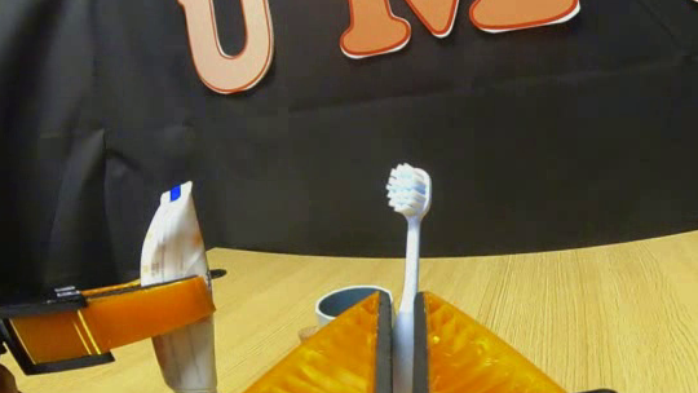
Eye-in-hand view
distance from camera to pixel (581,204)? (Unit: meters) 0.546m
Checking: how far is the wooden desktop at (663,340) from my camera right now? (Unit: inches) 12.1in
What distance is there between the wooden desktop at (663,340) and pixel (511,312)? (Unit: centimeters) 20.6cm
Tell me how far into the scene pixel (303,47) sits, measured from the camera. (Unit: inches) 26.0in
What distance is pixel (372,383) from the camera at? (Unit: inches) 3.9in
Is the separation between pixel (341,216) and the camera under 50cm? nope
